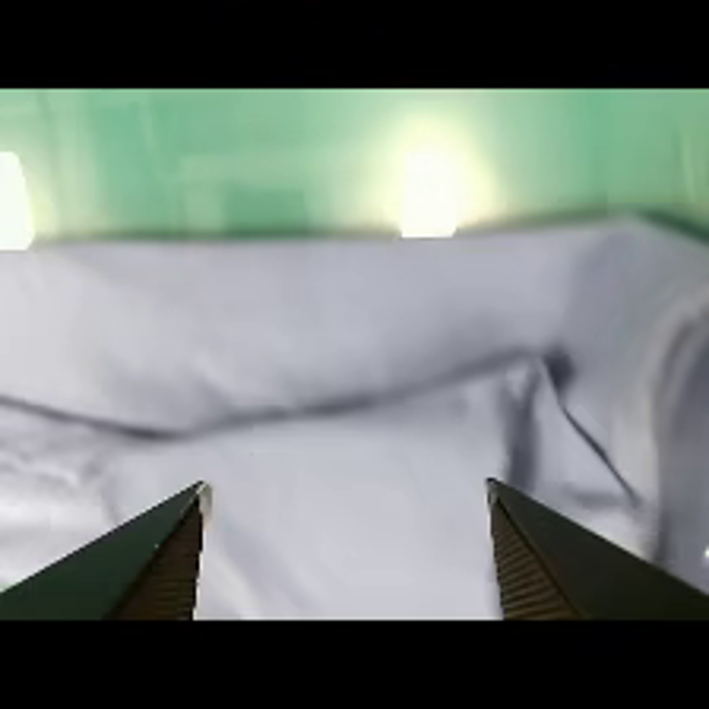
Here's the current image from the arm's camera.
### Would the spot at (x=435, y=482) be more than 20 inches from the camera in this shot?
nope

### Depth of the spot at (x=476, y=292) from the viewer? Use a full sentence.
The distance from the camera to the spot at (x=476, y=292) comes out to 10.8 inches.

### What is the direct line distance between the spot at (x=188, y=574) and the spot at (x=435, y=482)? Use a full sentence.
The spot at (x=188, y=574) and the spot at (x=435, y=482) sit about 6.4 inches from each other.

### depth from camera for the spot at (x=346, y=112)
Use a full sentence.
Measured from the camera, the spot at (x=346, y=112) is 11.1 inches away.

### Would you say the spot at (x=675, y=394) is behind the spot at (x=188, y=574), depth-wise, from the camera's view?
yep

